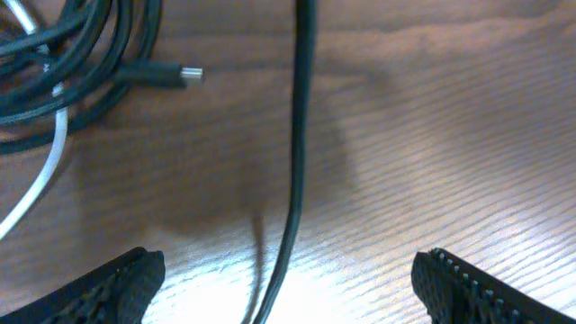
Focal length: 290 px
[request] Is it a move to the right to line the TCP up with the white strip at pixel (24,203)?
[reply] No
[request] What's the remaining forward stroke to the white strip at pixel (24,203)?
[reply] The white strip at pixel (24,203) is 1.2 cm ahead.
